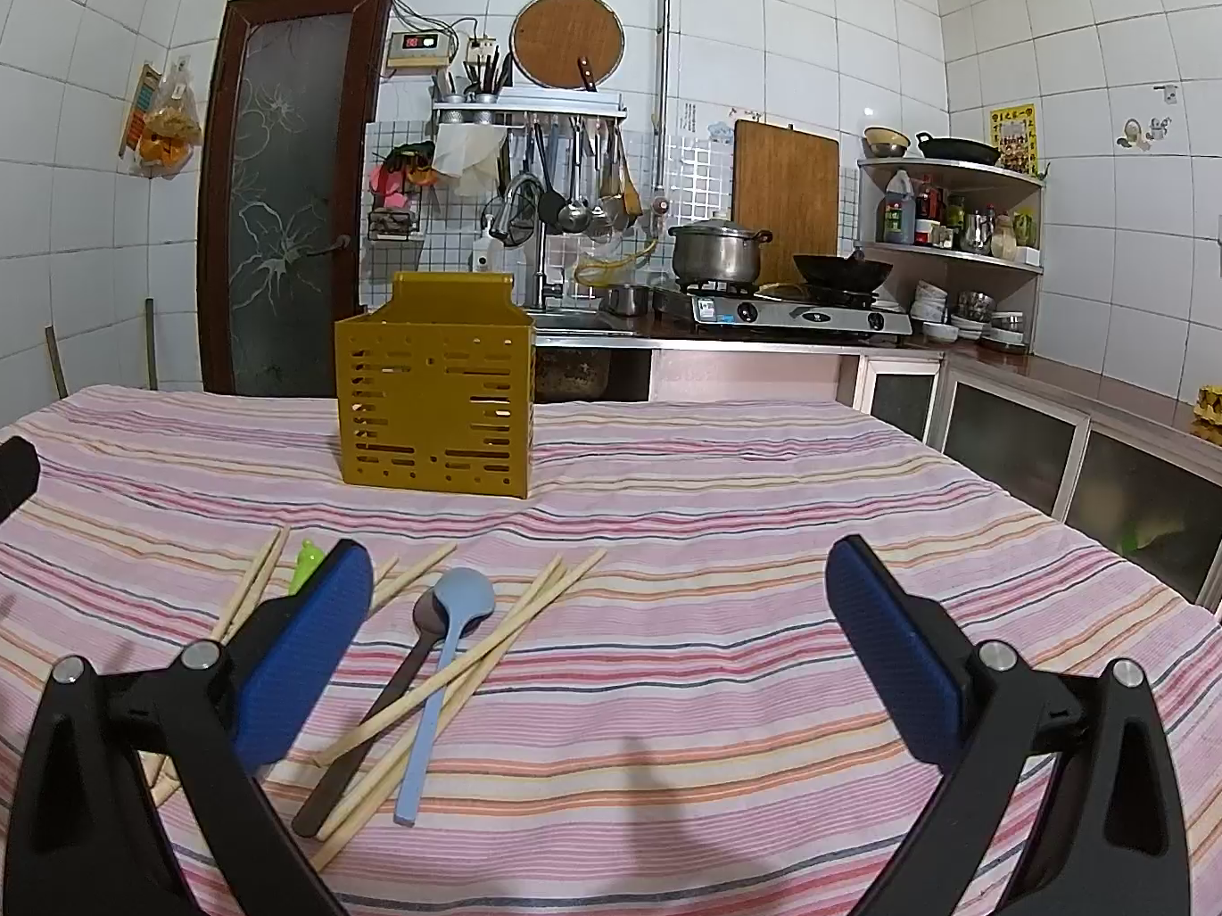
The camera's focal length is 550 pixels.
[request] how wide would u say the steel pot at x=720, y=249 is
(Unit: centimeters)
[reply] Just about 22.9 cm.
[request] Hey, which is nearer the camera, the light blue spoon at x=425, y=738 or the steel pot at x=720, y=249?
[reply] It's the light blue spoon.
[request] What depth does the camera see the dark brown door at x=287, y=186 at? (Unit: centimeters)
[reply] Roughly 153.0 cm from the viewpoint.
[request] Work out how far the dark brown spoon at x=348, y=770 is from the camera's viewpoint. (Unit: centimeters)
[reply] Somewhere near 14.8 cm.
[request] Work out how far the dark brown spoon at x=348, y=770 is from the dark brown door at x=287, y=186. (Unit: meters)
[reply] approx 1.838 m
